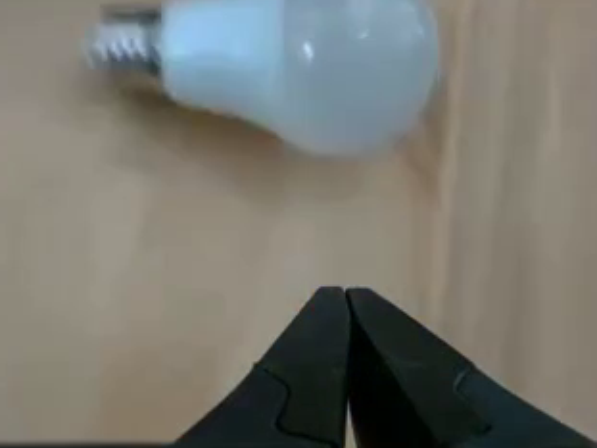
i need the depth for the lightbulb at <288, 45>
[cm] 16.7 centimetres
The spot at <177, 220> is how far from the camera? [cm] 18.8 centimetres
Depth reading at the spot at <306, 31>? [cm] 16.6 centimetres
For this image, determine the depth of the spot at <158, 104>. [cm] 19.5 centimetres
How far away from the viewer does the spot at <112, 400> sit? [cm] 17.0 centimetres
At what distance from the camera does the spot at <192, 268> appear? [cm] 18.5 centimetres
How far is the spot at <93, 216> from me, looking through this camera? [cm] 18.1 centimetres
The spot at <500, 214>: more than 50 centimetres from the lens or not? No
